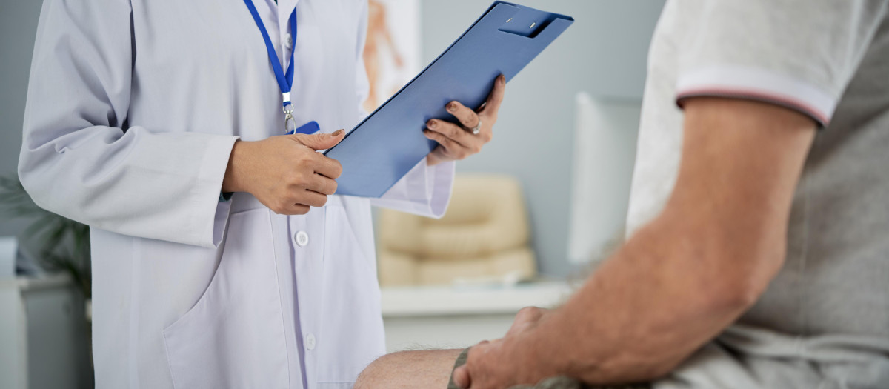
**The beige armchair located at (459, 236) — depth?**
211.6 cm, roughly.

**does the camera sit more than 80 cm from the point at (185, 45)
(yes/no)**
No

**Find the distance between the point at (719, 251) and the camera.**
35.7 cm or so.

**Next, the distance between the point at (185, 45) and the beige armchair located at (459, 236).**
It comes to 152.0 cm.

